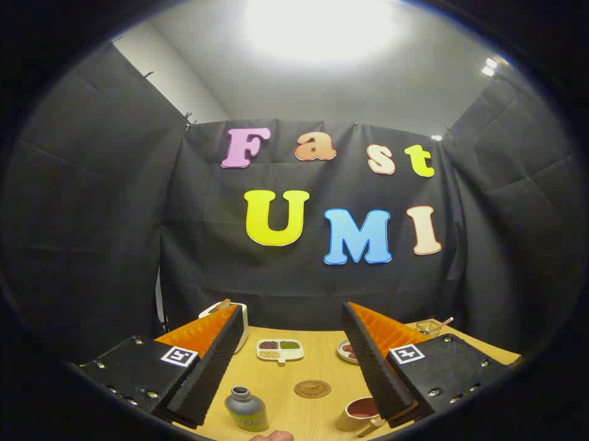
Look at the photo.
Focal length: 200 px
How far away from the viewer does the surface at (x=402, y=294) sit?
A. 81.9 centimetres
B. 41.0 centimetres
A
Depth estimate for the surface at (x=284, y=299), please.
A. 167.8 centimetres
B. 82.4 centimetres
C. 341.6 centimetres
B
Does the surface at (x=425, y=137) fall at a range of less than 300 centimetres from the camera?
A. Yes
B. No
A
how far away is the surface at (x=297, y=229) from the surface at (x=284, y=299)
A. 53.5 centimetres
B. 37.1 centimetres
B
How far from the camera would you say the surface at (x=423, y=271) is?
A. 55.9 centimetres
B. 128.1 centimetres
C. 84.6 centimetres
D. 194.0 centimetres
C
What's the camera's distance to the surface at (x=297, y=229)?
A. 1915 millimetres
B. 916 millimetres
B
